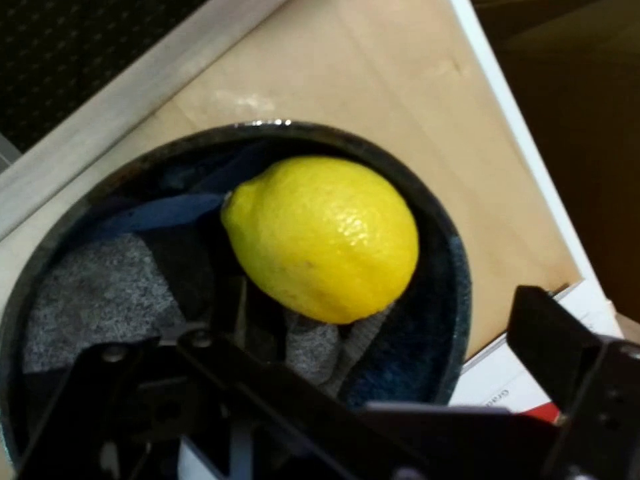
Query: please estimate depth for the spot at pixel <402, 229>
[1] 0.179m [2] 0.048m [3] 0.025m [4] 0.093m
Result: 1
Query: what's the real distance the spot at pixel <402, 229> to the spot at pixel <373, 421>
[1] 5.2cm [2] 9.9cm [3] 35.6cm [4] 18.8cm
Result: 2
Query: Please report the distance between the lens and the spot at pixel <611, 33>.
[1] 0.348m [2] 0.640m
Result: 1
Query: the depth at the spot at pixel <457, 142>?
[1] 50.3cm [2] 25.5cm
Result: 2
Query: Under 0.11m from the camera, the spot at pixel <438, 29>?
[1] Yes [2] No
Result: 2
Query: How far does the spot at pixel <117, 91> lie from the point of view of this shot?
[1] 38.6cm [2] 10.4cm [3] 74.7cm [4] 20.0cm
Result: 4
